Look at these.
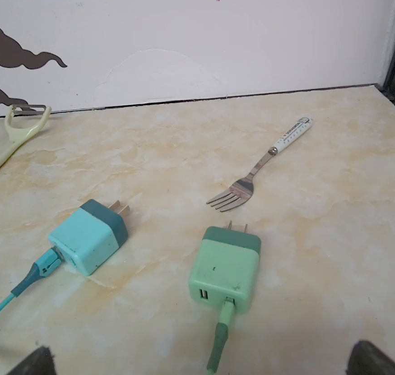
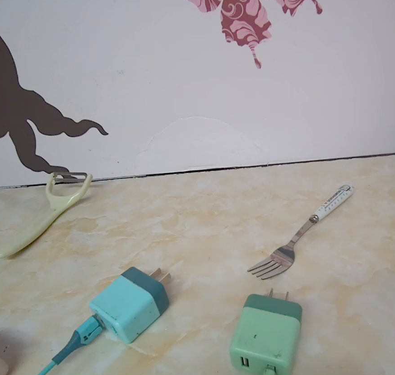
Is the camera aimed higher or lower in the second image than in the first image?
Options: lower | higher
higher
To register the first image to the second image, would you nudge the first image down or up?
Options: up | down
down
